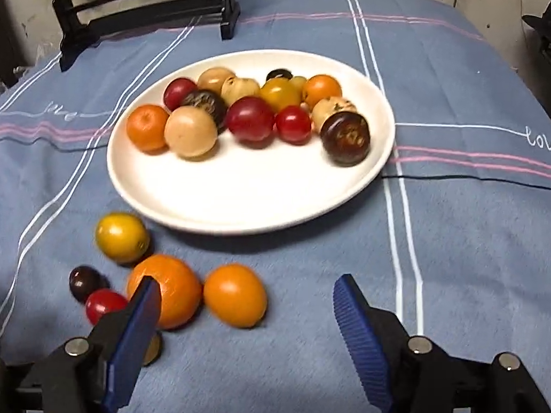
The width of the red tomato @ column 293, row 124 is 1.2 in.
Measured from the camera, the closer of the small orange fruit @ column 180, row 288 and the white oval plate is the small orange fruit.
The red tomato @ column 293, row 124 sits 10.7 in from the camera.
